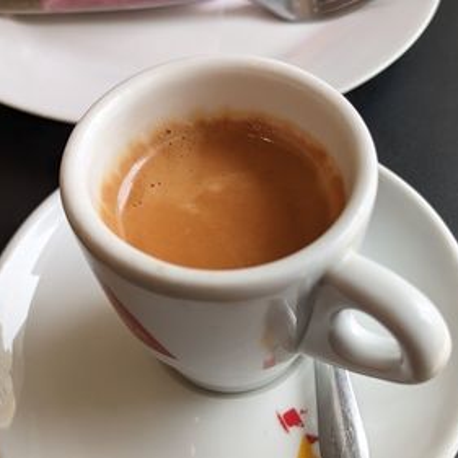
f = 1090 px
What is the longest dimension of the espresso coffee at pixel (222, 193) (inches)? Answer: 2.2 inches
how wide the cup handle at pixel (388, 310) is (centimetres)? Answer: 2.8 centimetres
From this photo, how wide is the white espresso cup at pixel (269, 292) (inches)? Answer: 2.4 inches
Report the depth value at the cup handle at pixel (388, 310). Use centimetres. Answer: 20.1 centimetres
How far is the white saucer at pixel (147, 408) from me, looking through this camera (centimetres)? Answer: 23.8 centimetres
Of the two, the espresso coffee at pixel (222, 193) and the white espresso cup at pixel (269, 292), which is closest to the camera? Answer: the white espresso cup
